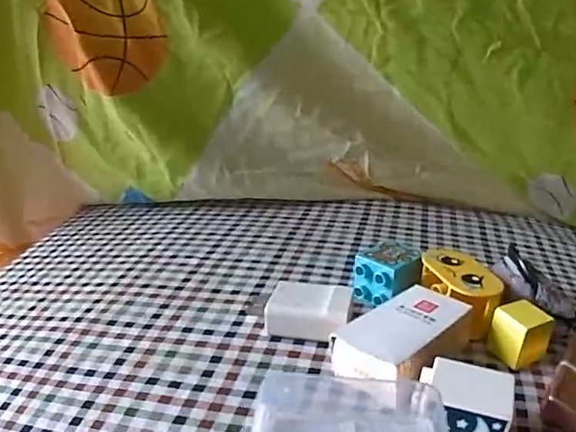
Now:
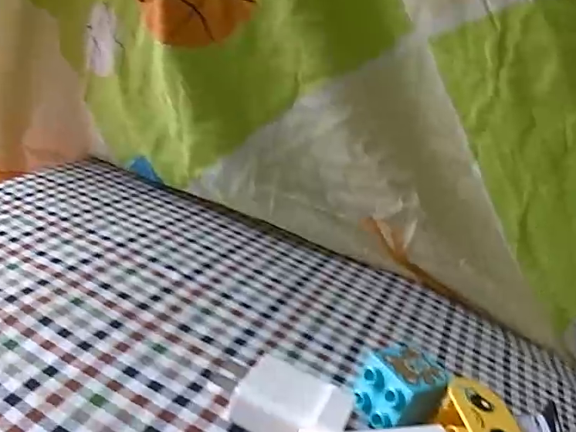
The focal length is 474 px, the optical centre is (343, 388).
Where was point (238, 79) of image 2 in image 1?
[182, 99]
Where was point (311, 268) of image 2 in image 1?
[298, 219]
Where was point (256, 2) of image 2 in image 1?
[168, 36]
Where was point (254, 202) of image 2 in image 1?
[233, 186]
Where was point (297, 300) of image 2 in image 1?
[294, 244]
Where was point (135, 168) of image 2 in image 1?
[128, 199]
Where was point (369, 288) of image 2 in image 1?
[350, 217]
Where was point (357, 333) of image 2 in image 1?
[348, 251]
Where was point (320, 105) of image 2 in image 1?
[253, 93]
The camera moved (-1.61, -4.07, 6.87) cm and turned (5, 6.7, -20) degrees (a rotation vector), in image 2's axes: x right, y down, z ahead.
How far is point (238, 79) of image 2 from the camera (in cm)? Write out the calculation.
Match in image 1: (182, 99)
Lens distortion: too large to triangulate
Depth by eye ≈ 30.6 cm
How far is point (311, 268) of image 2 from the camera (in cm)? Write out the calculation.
Match in image 1: (298, 219)
Lens distortion: too large to triangulate
Depth by eye ≈ 35.8 cm
